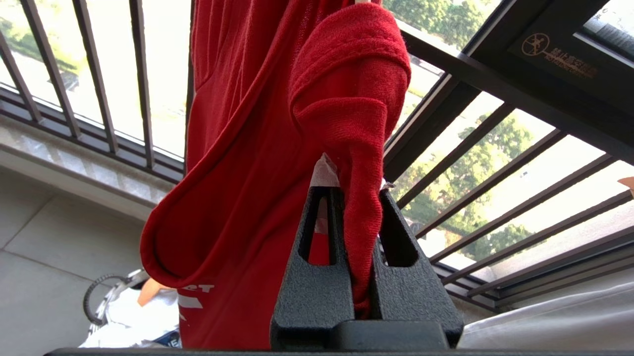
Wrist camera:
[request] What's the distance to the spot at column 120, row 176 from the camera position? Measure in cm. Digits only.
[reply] 102.9
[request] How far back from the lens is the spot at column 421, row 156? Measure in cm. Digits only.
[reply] 80.4
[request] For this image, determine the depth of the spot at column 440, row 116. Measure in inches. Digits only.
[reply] 27.0
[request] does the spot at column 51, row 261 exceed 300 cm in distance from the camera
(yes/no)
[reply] no
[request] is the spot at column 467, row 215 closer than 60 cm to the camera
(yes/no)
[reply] no
